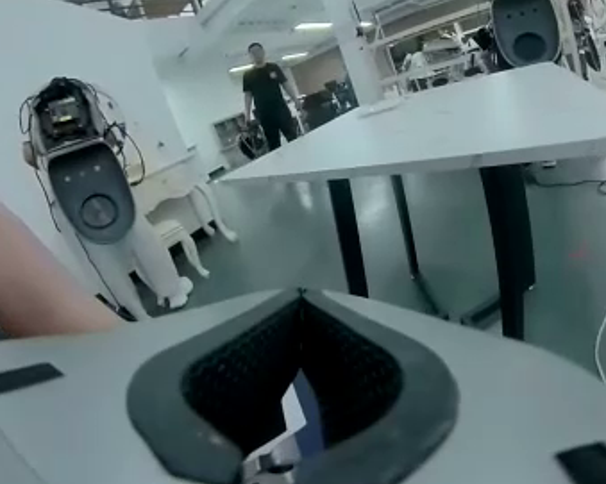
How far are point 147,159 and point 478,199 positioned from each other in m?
2.291

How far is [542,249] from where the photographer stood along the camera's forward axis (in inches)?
37.25

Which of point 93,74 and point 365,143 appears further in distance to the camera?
point 93,74

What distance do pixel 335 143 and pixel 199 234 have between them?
2.270m

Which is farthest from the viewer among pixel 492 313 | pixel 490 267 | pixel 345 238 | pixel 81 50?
pixel 81 50

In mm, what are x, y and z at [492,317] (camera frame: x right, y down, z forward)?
(634, 290, 839)

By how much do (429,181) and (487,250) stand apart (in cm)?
88.9

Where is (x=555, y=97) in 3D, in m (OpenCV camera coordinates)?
(0.374, -0.182, 0.266)

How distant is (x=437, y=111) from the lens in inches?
17.64

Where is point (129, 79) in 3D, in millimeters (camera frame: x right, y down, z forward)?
(-1456, -1233, 1710)

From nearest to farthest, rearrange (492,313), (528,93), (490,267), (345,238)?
(528,93) → (345,238) → (492,313) → (490,267)

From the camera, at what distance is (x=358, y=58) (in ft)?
7.804

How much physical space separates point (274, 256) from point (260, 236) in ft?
1.241

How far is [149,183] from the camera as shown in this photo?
160.3 cm

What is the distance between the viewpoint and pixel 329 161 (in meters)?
0.400

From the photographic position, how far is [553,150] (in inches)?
7.10

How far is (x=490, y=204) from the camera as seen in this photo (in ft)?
1.367

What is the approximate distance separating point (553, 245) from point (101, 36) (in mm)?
3238

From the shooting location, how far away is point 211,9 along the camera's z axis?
292.1 centimetres

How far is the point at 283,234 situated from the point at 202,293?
0.704 metres

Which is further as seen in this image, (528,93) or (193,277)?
(193,277)

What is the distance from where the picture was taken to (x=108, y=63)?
154.3 centimetres

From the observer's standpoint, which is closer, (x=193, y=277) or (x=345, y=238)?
(x=345, y=238)
